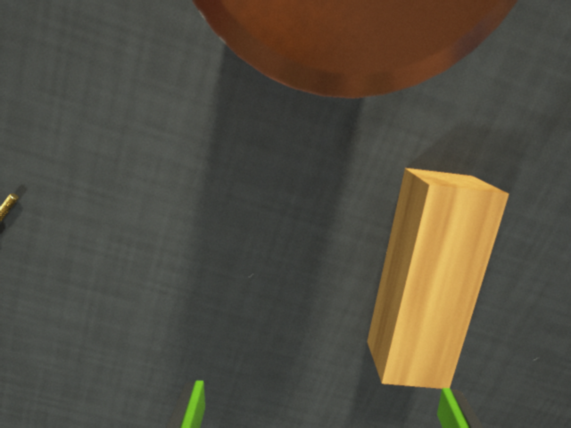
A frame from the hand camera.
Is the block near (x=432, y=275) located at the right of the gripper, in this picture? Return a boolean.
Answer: True
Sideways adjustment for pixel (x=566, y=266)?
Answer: That's 14.0 centimeters to the right.
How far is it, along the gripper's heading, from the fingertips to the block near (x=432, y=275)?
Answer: About 6.6 centimeters along the axis.
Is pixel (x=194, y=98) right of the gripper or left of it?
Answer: The answer is left.
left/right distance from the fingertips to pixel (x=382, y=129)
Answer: That's 3.3 centimeters to the right.
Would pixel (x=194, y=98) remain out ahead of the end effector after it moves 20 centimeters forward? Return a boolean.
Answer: False
